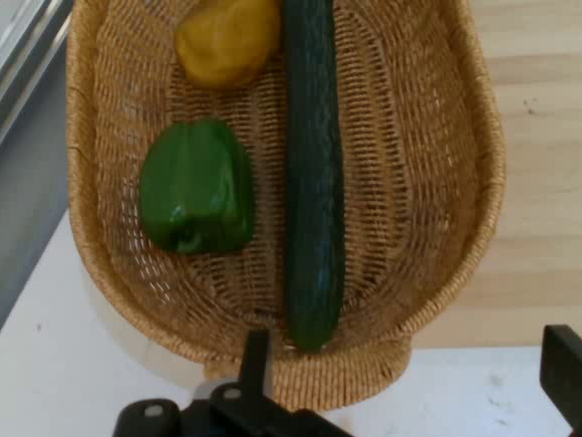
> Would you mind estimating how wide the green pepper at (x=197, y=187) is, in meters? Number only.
0.077
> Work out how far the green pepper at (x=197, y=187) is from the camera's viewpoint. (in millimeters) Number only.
378
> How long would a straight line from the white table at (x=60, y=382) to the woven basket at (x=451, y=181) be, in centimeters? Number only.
29.9
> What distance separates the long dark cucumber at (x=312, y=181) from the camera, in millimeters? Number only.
385
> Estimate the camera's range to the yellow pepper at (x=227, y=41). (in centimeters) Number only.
41.2
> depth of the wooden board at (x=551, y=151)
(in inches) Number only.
17.0
